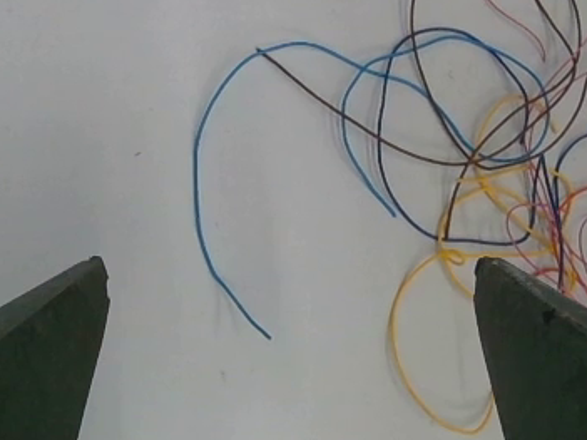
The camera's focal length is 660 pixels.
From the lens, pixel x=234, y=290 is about 0.352 meters away.
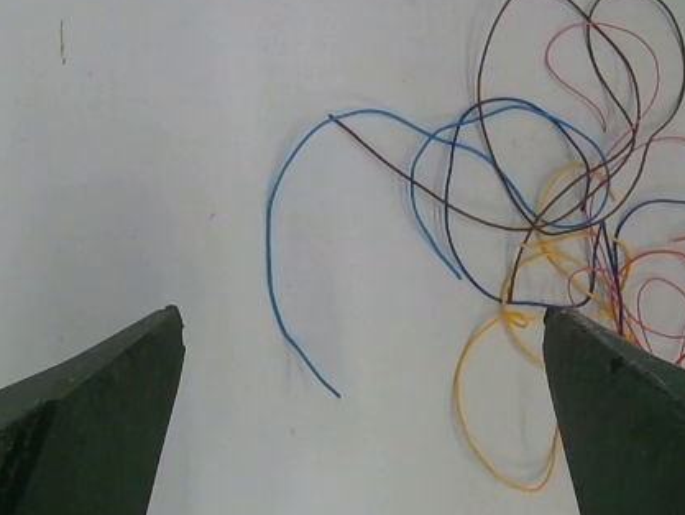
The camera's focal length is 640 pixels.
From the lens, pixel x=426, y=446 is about 0.361 meters away.
